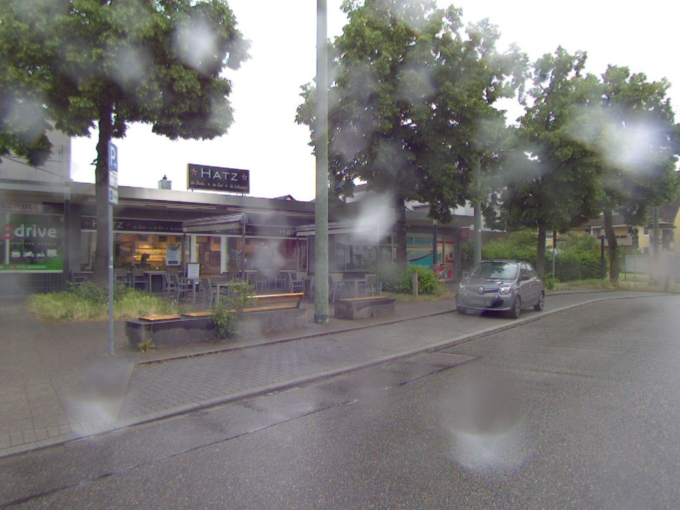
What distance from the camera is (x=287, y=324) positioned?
10387 mm

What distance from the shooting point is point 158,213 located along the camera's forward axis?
19657 mm

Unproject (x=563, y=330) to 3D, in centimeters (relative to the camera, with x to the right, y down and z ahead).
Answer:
(481, 158, 1126)

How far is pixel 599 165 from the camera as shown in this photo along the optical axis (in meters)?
27.4

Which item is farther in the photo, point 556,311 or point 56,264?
point 56,264

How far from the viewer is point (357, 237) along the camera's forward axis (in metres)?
29.5

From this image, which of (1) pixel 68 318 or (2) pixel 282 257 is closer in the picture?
(1) pixel 68 318

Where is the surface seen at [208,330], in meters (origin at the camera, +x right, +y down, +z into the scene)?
(-2.40, 1.33, 8.75)

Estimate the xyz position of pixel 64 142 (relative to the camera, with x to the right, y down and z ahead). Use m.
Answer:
(-10.18, -4.01, 17.20)

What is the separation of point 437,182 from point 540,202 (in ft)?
25.9

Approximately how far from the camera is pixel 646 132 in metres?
29.3

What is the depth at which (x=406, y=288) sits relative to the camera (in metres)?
19.5

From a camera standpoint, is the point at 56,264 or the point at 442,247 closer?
the point at 56,264

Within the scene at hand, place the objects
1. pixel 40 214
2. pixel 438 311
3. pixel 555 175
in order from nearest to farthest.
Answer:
pixel 438 311 → pixel 40 214 → pixel 555 175

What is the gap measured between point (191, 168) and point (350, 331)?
12.1 m

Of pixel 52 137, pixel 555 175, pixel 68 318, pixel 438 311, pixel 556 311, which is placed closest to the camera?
pixel 68 318

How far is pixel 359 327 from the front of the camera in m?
10.7

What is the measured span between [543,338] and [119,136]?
1313 centimetres

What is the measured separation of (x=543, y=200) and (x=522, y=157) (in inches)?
101

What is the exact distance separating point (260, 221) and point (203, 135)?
385 inches

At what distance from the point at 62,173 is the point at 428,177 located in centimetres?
1389

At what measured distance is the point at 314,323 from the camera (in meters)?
11.0

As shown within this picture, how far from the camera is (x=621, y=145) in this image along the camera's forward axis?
2414cm
